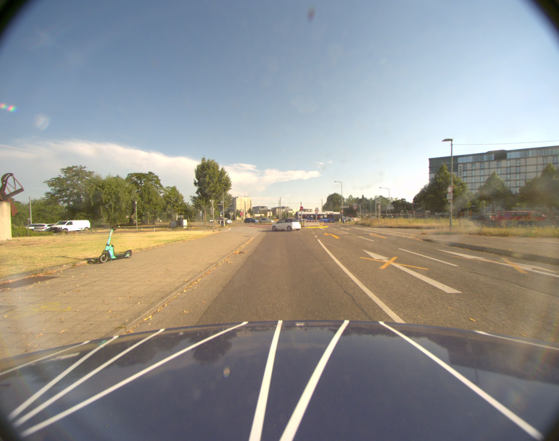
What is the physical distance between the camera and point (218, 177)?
32.0 m

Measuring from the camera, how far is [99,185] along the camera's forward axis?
38.2 metres

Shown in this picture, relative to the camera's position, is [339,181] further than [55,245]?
Yes

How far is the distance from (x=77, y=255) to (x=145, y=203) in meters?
38.5

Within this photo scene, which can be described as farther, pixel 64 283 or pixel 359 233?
pixel 359 233

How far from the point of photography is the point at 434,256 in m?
7.40

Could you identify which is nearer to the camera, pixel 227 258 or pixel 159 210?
pixel 227 258

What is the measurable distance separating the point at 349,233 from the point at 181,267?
1501cm

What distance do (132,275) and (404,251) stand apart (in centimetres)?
1020

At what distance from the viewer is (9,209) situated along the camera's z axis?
497 inches

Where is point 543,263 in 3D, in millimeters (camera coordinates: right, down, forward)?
(7820, 1223, 5844)

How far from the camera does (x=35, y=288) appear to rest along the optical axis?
4.64 m

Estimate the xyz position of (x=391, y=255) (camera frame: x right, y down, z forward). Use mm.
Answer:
(4436, 1298, 7813)

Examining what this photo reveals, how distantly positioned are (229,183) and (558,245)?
3411 centimetres

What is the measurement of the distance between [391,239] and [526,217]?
24485mm

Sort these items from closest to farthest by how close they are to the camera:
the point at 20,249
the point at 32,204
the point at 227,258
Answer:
1. the point at 227,258
2. the point at 20,249
3. the point at 32,204

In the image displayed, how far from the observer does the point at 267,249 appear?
10.6 metres

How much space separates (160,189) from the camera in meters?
54.8

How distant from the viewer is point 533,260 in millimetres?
6100

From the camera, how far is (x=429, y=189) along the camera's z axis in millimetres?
51886

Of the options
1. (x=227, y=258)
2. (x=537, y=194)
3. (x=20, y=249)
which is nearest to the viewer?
(x=227, y=258)

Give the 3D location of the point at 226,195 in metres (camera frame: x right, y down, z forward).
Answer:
(-12.23, -6.23, 44.87)

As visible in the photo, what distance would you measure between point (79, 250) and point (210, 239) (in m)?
7.14
